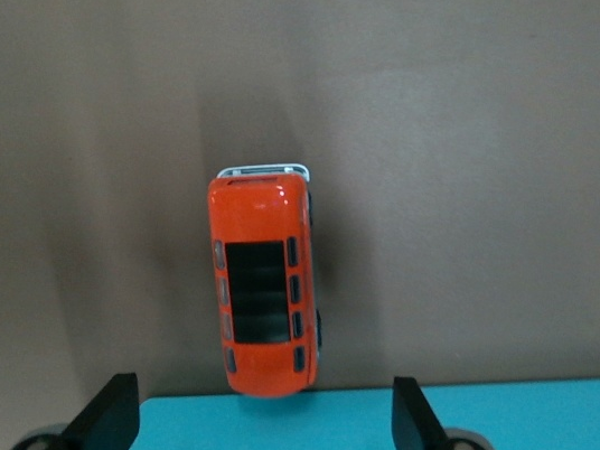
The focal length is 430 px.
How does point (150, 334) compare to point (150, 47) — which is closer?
point (150, 47)

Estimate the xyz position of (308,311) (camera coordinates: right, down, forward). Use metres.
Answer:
(0.004, 0.041, 0.204)

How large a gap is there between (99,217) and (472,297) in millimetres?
224

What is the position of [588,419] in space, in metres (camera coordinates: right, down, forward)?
(0.146, 0.099, 0.217)

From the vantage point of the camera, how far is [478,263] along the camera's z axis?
24.8 cm

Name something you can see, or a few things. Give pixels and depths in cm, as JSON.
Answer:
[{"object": "bus", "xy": [262, 294], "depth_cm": 19.6}]

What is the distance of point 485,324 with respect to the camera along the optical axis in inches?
9.99

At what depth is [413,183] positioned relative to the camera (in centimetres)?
24.1

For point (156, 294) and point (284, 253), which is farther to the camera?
point (156, 294)

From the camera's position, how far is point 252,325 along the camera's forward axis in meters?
0.199

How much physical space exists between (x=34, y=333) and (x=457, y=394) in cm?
26.2

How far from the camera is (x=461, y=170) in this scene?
0.239m

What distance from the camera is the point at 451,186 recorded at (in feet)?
0.790

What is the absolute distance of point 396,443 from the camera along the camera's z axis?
5.48 inches

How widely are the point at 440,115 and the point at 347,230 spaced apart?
8.0 centimetres

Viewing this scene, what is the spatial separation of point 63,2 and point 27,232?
0.132m

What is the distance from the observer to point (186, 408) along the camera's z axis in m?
0.252

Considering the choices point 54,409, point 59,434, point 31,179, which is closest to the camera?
point 59,434
